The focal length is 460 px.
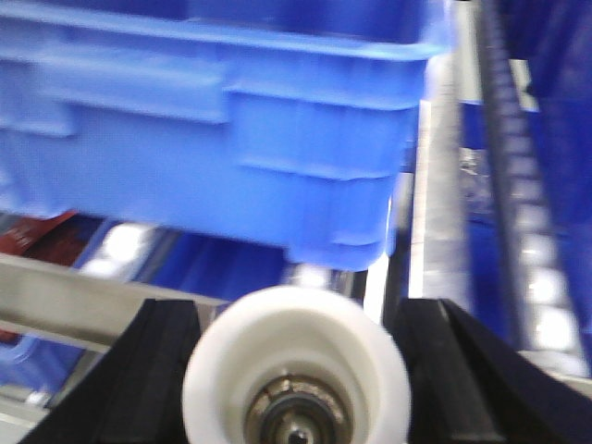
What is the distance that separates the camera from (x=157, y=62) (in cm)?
24.6

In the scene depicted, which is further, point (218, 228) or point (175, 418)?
point (218, 228)

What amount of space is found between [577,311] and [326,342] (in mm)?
291

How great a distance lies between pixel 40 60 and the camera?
10.13 inches

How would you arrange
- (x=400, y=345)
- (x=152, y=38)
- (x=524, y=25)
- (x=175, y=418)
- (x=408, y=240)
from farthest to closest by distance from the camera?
1. (x=524, y=25)
2. (x=408, y=240)
3. (x=152, y=38)
4. (x=400, y=345)
5. (x=175, y=418)

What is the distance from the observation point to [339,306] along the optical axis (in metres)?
0.096

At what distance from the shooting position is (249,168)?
29.2 cm

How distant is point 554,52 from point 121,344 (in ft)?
1.780

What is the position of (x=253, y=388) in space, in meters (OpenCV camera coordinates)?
(-0.009, 0.038, 0.095)

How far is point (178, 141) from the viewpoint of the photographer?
0.281 meters

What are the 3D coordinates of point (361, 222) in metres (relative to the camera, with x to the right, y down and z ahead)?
(0.045, 0.010, 0.310)

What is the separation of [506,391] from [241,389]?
0.162 ft

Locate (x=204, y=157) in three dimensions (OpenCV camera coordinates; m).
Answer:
(-0.058, -0.032, 0.289)

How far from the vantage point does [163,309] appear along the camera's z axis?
0.100 meters

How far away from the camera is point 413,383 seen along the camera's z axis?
3.55 inches

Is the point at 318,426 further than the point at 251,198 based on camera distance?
No

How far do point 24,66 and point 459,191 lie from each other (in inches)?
13.14

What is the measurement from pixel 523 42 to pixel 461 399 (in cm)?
64.1

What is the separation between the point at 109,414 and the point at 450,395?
5.6cm

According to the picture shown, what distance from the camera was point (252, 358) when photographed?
0.313ft

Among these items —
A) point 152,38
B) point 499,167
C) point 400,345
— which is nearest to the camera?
point 400,345

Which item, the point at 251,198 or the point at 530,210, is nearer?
the point at 251,198

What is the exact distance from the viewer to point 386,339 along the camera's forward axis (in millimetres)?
92
